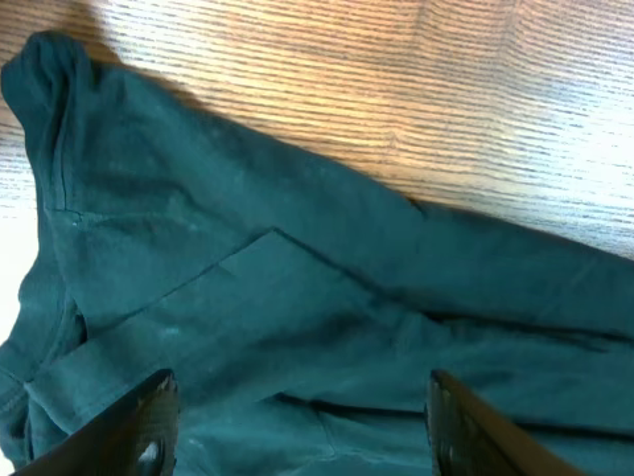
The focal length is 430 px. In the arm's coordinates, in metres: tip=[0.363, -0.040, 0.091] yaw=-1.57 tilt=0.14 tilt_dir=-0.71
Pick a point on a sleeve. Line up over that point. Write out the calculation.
Sleeve: at (56, 91)
Going straight down, the gripper lands at: (284, 239)
Error right in the picture ≈ -0.083 m
Error up in the picture ≈ 0.061 m
Picture right, in the arm's axes = (cos(yaw), sin(yaw)) = (cos(-1.57), sin(-1.57)) = (0.001, -1.000)
Picture up, in the arm's axes = (-sin(yaw), cos(yaw)) = (1.000, 0.001)
Move = error right × picture right + error up × picture up = -0.083 × (0.001, -1.000) + 0.061 × (1.000, 0.001) = (0.061, 0.083) m
New position = tip + move = (0.363, -0.040) + (0.061, 0.083) = (0.424, 0.043) m
Length of the move = √(0.061² + 0.083²) = 0.103 m
Lined up already (within 0.02 m)? 0.103 ≥ 0.02, so no
